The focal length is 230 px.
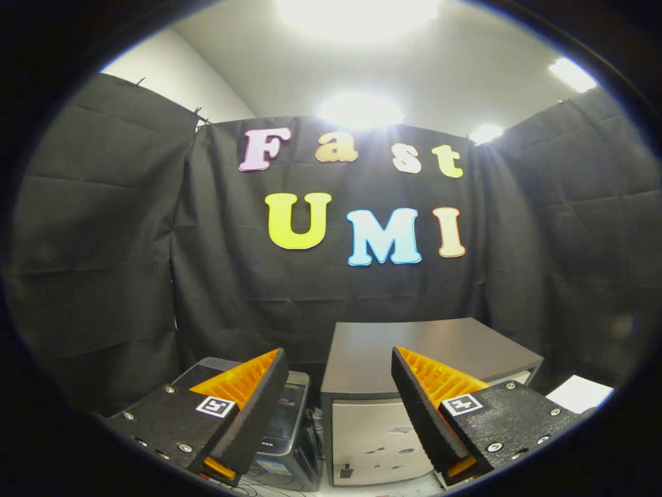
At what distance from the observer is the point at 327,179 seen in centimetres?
112.4

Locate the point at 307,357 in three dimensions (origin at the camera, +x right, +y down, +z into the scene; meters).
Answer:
(-0.124, 0.608, 0.978)

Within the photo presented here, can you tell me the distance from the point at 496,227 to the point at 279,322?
1.214 meters

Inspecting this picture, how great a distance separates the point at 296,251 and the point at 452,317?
86.8 cm

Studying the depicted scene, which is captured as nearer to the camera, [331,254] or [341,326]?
[341,326]

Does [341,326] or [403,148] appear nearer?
[341,326]

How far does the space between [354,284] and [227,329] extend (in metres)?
0.662

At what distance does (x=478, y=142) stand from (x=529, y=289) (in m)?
1.083

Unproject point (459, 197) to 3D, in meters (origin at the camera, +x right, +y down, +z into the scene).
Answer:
(0.693, -0.330, 1.061)

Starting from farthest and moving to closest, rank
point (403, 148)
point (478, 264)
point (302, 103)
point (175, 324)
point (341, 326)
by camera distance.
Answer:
point (302, 103) > point (403, 148) > point (478, 264) > point (175, 324) > point (341, 326)

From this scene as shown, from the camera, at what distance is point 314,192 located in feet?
3.633

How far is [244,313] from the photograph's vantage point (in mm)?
966

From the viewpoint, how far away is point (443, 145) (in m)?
1.141

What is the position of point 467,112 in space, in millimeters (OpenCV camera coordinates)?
(1722, -2074, 2017)

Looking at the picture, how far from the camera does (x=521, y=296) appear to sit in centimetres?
72.9

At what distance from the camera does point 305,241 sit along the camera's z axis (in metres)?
1.066

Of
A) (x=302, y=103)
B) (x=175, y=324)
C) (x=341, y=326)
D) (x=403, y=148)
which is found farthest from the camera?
(x=302, y=103)

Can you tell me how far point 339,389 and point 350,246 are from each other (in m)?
0.860

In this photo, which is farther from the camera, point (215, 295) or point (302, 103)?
point (302, 103)

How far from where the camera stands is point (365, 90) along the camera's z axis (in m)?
2.009

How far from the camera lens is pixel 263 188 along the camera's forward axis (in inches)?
42.72

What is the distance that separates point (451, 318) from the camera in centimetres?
97.8

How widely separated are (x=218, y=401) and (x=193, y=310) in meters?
1.013
